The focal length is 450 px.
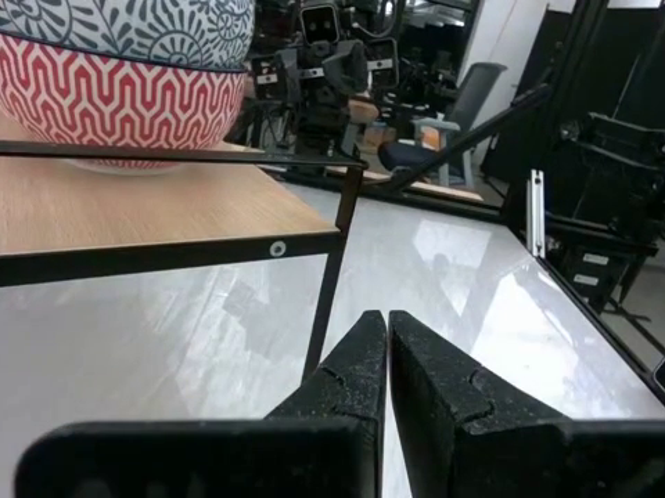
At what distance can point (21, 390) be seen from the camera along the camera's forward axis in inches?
10.69

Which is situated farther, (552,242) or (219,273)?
(552,242)

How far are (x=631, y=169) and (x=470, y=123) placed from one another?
1.64m

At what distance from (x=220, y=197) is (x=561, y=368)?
1.124 feet

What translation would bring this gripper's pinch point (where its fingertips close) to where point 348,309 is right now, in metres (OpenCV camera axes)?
(0.002, 0.036, 0.308)

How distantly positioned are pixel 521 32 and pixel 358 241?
135.78 inches

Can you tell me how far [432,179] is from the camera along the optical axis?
844 millimetres

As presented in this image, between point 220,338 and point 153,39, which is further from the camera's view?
point 220,338

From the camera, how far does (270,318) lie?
38.1 cm

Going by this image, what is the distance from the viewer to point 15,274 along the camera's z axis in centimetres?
13.3

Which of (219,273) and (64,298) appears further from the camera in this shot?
(219,273)

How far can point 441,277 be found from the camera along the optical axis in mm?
517

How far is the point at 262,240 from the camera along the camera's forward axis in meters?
0.18

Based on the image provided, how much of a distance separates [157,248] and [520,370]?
13.06 inches

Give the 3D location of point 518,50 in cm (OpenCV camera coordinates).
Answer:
(140.1, -149.4, 332.1)

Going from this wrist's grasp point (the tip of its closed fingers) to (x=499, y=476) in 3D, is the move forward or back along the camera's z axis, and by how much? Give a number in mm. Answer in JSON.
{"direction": "back", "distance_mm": 62}

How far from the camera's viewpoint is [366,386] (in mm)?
67

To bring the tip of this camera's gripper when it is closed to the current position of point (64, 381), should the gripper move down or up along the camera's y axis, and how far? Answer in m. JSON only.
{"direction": "down", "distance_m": 0.064}

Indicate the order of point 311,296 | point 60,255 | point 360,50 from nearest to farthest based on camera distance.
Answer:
1. point 60,255
2. point 311,296
3. point 360,50

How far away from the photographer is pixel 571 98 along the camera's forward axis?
2.256 ft

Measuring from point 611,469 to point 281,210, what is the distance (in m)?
0.18

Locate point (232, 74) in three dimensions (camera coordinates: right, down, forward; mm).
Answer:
(-46, -80, 207)

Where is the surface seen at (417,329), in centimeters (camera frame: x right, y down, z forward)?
(1.7, 1.6, 9.1)

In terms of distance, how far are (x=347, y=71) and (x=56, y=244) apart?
476mm

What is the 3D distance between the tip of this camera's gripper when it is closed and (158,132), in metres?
0.14

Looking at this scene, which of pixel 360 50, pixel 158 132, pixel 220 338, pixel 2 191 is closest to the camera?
pixel 2 191

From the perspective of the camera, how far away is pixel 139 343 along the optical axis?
12.81 inches
